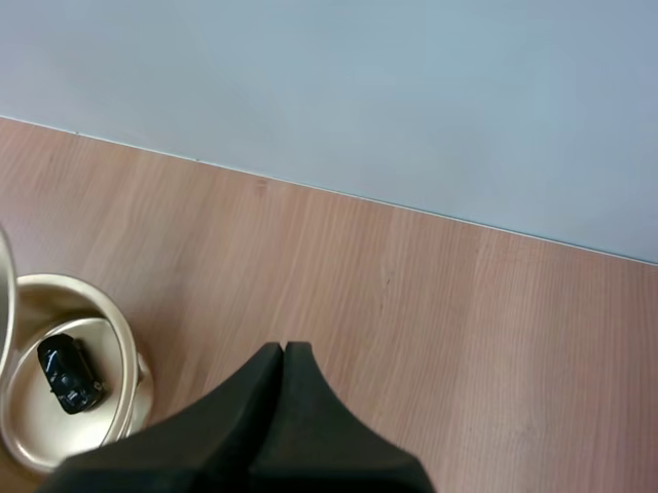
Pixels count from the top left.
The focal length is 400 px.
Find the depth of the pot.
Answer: 27.5 centimetres.
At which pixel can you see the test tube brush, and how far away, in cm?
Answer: I can't spot any test tube brush.
